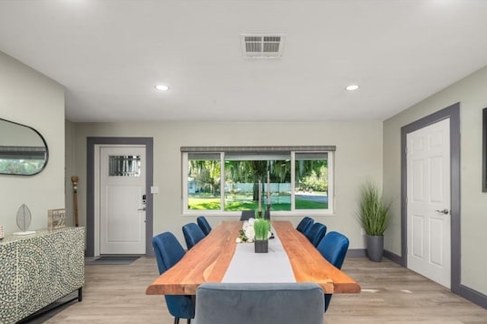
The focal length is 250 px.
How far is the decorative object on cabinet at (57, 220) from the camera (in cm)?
258.4
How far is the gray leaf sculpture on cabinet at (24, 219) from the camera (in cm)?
227.0
